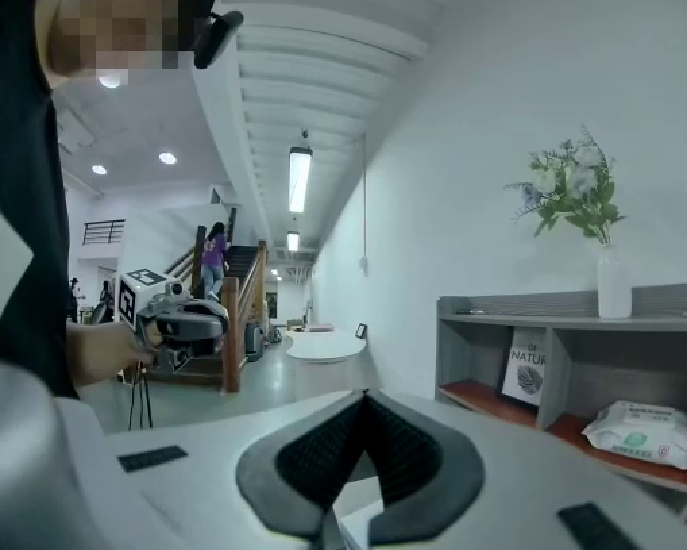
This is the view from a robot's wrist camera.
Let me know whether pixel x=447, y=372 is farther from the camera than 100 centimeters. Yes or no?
No.
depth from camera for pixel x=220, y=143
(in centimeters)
148.4 centimeters.
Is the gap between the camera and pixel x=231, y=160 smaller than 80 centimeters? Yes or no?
No.
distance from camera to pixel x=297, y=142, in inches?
72.9 inches.
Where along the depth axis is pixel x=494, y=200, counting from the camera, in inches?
19.4 inches.
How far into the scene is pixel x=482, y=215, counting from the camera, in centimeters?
53.9 centimeters.
